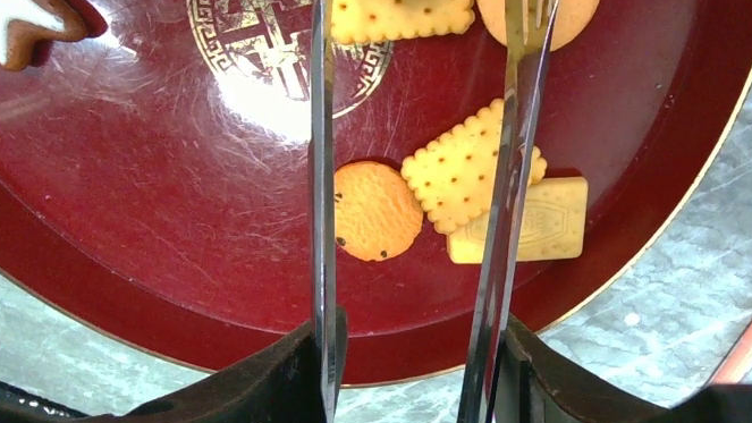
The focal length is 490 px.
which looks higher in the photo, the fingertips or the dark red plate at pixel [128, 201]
the dark red plate at pixel [128, 201]

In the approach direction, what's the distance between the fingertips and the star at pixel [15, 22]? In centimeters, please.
7.6

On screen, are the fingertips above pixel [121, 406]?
yes

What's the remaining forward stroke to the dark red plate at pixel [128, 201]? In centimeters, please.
6.5

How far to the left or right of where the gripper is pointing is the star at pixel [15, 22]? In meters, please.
0.130 to the left

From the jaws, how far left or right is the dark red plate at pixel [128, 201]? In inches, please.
4.8 to the left

